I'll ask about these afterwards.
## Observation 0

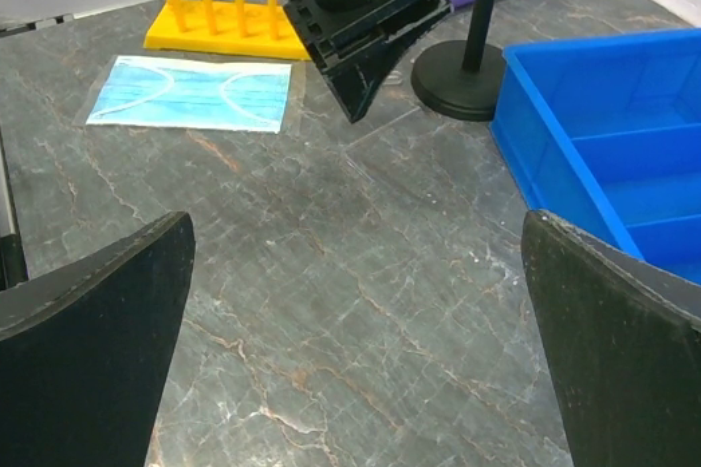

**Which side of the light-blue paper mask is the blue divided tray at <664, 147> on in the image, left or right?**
right

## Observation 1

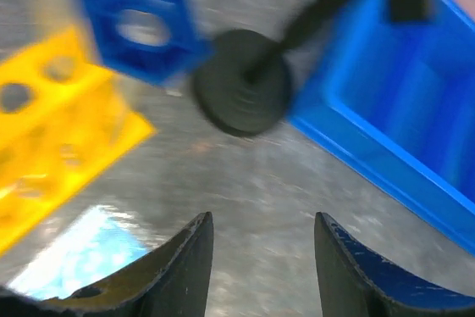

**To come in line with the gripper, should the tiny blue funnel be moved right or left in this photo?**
right

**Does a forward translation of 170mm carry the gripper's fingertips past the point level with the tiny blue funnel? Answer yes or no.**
Yes.

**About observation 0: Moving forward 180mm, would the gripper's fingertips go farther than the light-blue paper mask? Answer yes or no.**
No.

